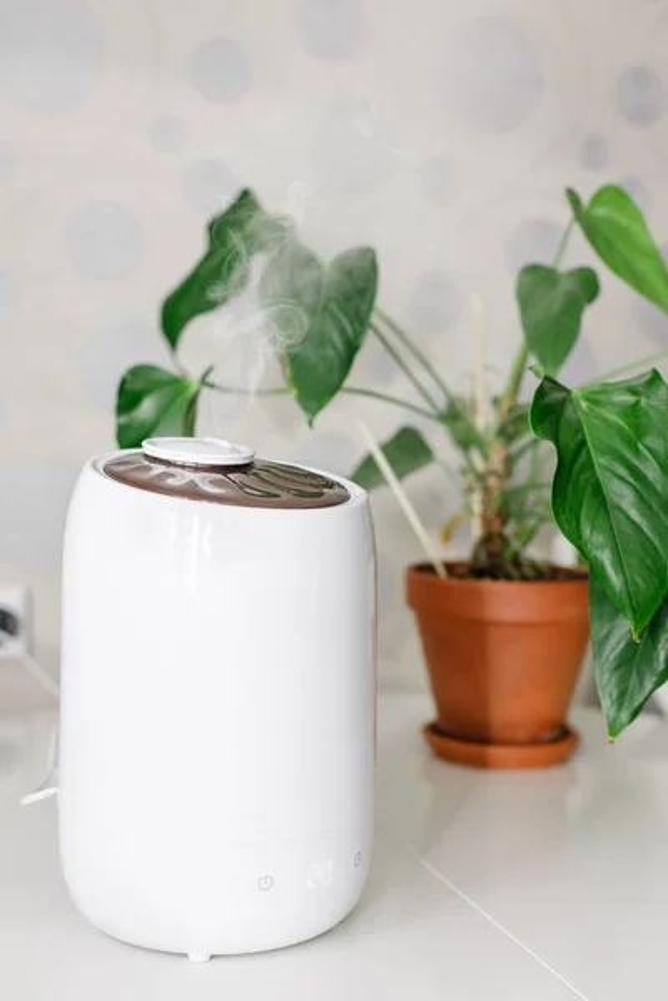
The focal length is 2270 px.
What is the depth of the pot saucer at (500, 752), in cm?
175.9
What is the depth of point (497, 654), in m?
1.747
